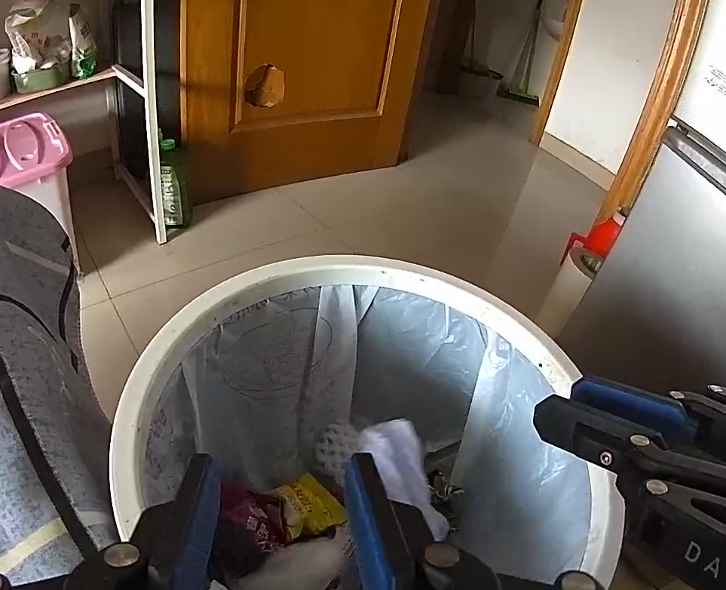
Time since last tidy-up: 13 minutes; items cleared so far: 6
Operator: What's the 3D distance the surface at (250, 554) to the white bin at (141, 391)?
Robot: Estimated: 118 millimeters.
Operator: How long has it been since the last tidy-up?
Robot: It has been 13 minutes since the last tidy-up.
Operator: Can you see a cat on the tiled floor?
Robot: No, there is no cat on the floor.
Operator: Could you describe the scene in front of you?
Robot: I'm looking down into a round, lined bin with wrappers and other rubbish at the bottom, and dark gripper parts with blue pads are in front of it. Behind it is a shiny tiled floor with a damaged wooden door. There is a shelf and a pink-lidded container on the left, and a large silver-grey appliance or cabinet on the right.
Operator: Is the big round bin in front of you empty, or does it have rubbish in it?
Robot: It has some rubbish in the bottom.
Operator: What is the distance between the camera and the yellow packet at (313, 500)?
Robot: 272 millimeters from the camera.
Operator: Does the surface at (96, 291) or the white bin at (141, 391) sit farther from the camera?
Robot: the surface at (96, 291)
Operator: How far away does the wooden door at (313, 7) sit from the point where this was shot?
Robot: Its depth is about 1045 millimeters.
